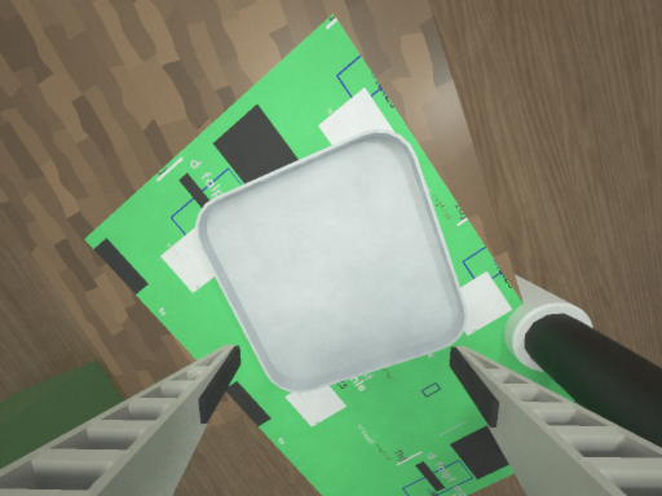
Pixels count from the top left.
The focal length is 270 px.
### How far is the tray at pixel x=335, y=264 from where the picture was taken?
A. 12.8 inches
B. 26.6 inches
A.

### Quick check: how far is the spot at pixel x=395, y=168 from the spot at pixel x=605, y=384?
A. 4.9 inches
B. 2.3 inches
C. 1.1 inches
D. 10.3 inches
D.

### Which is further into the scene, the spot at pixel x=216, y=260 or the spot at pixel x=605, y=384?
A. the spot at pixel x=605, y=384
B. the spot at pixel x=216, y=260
B.

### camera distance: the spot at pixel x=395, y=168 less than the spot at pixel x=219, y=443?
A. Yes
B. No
A.

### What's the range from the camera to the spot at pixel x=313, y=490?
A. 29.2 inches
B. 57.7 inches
B.

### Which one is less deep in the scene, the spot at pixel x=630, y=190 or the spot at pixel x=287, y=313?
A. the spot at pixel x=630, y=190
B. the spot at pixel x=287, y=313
B.

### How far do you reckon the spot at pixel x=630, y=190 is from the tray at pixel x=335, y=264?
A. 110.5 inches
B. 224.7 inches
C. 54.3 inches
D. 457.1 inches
C.

